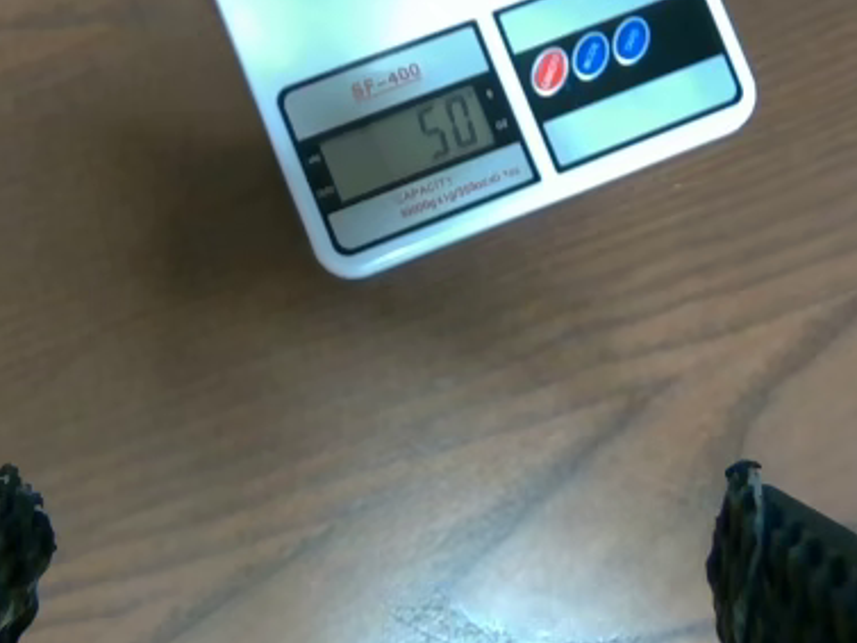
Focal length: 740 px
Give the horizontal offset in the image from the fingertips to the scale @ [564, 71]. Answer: Right by 5.8 cm.
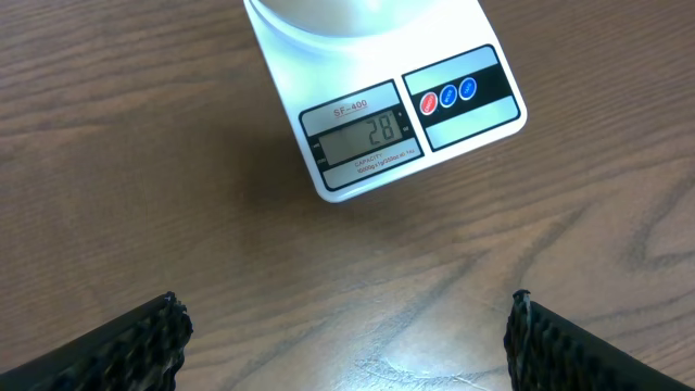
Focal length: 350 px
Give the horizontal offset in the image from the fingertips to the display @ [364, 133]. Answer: Right by 1.1 cm.
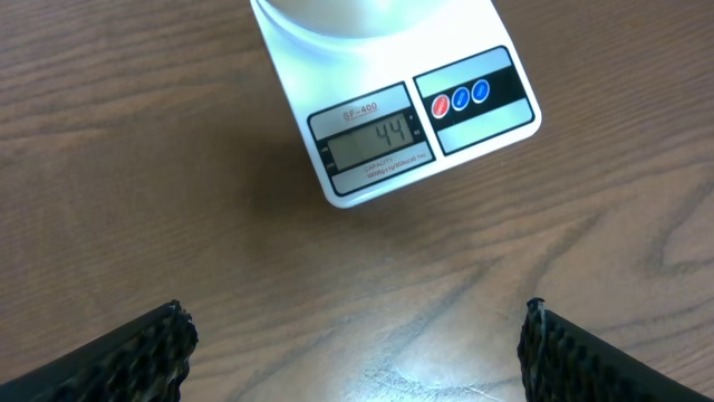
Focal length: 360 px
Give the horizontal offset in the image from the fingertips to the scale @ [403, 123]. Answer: Right by 2.9 cm.
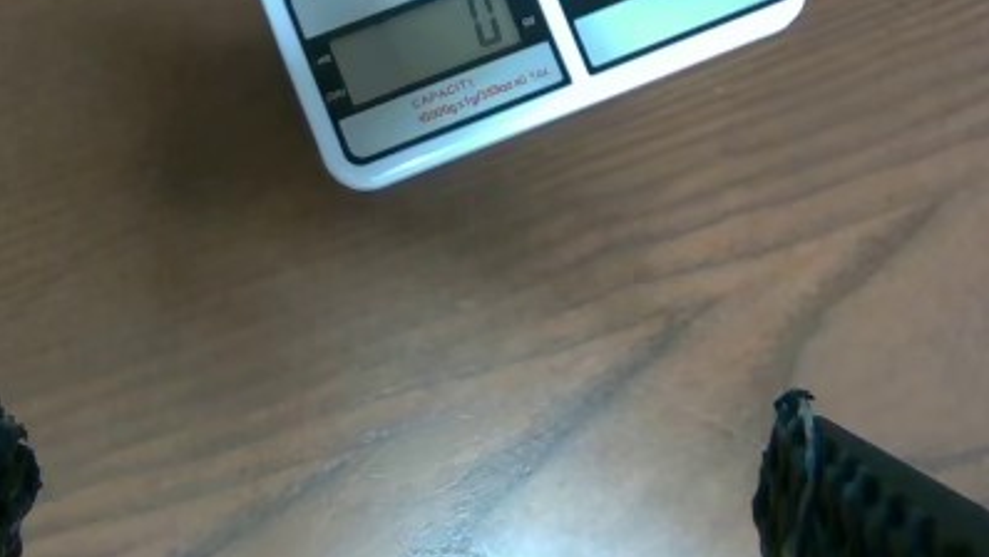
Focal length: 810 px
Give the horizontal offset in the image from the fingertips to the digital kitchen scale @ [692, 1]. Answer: Right by 8.5 cm.
